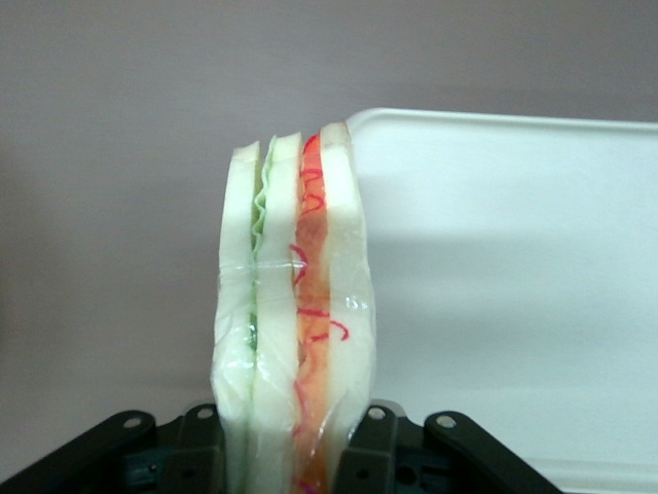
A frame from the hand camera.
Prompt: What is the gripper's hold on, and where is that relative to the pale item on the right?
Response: The wrapped sandwich is between the gripper's jaws, in front of the left edge of the pale tray.

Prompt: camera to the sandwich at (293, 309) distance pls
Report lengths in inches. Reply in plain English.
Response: Relative to the camera, the sandwich at (293, 309) sits at a depth of 4.6 inches.

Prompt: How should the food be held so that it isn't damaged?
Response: Grip it lightly from both sides, since the soft bread can be crushed and the filling squeezed out.

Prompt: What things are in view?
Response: A wrapped sandwich, a pale tray, black gripper jaws and a greyish surface

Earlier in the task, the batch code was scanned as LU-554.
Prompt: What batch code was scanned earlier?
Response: LU-554

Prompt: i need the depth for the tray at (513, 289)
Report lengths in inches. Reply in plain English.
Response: Relative to the camera, the tray at (513, 289) sits at a depth of 10.9 inches.

